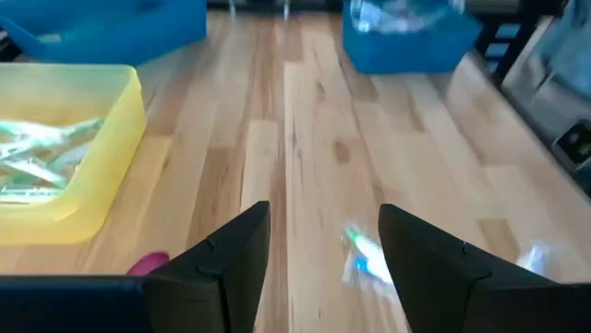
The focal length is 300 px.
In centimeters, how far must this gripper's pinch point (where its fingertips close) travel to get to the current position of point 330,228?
17.0

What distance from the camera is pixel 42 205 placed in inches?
8.19

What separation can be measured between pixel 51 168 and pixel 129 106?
9.2 centimetres

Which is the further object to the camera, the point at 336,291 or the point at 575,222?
the point at 575,222

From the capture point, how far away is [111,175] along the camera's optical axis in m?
0.278

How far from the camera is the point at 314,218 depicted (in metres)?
0.281

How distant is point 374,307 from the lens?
0.752ft

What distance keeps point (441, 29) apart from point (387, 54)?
0.463ft

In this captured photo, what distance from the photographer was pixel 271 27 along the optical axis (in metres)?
0.559

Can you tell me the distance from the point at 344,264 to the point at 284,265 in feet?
0.166

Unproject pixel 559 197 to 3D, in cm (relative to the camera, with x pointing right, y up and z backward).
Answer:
(27.6, -3.0, -31.2)

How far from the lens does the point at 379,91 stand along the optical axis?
16.95 inches

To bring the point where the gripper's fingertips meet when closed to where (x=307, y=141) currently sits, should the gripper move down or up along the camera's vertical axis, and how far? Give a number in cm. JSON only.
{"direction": "up", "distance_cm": 5.2}

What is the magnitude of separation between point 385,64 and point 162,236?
378 millimetres

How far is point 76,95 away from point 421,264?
410 millimetres

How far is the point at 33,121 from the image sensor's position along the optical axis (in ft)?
1.173

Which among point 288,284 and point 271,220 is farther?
point 271,220

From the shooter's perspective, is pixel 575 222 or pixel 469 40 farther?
pixel 469 40

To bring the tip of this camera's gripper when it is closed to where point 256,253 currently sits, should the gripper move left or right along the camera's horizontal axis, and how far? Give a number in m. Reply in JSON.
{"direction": "left", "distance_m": 0.022}

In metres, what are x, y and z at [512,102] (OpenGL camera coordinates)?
(0.309, 0.096, -0.426)

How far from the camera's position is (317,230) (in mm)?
273

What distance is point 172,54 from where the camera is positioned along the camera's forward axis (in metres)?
0.478

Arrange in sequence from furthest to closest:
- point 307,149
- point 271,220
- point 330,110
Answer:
point 330,110, point 307,149, point 271,220

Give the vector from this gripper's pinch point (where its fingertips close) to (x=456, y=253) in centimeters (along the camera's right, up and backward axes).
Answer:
(2.7, 0.0, 4.1)

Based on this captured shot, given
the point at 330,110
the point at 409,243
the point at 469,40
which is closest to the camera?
the point at 409,243

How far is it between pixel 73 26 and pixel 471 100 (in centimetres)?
64.9

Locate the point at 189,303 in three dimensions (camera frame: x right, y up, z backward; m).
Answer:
(-0.016, -0.021, -0.045)
